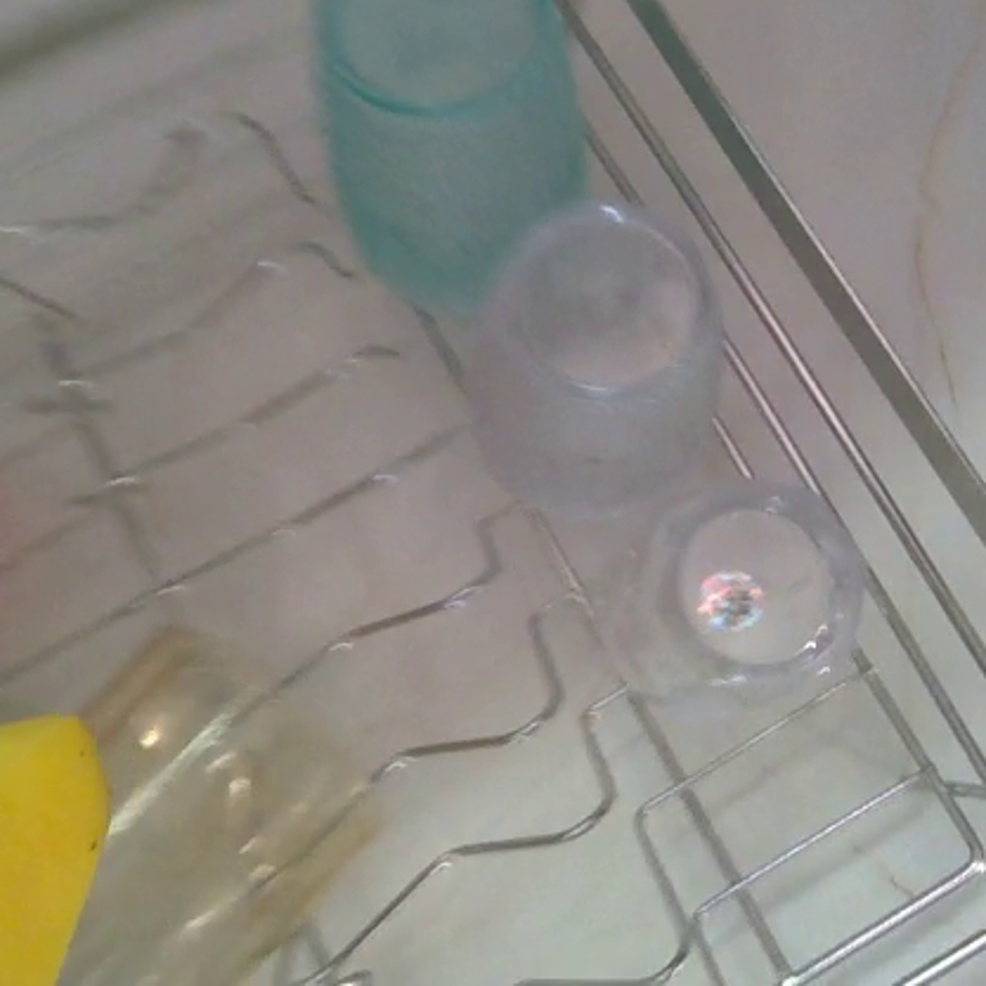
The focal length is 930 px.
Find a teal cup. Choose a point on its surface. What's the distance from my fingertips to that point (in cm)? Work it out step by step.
Where the fingertips would meet: at (567, 763), depth ≈ 9.4 cm
Teal cup: at (445, 100), depth ≈ 19.6 cm
Forward = object depth − fingertip depth = 19.6 − 9.4 = 10.2 cm
Right of the fingertips ≈ -2.4 cm
Down from the fingertips ≈ -10.2 cm
Total distance = √(forward² + right² + down²) = √(10.2² + (-2.4)² + (-10.2)²) = 14.6 cm
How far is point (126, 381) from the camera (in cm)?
31.1
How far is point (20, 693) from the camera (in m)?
0.289
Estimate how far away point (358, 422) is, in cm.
30.7
